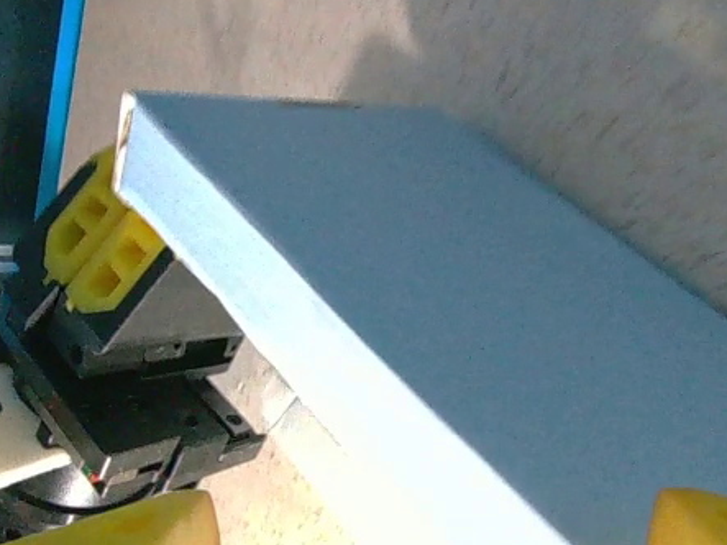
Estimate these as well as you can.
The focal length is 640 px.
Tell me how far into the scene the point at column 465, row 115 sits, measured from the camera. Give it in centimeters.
28.3 cm
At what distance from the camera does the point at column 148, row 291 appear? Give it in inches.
7.3 in
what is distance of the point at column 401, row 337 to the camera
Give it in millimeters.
130 mm
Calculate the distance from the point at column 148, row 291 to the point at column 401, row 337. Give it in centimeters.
8.7 cm
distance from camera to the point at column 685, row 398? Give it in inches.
5.7 in
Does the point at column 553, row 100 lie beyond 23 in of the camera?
nope
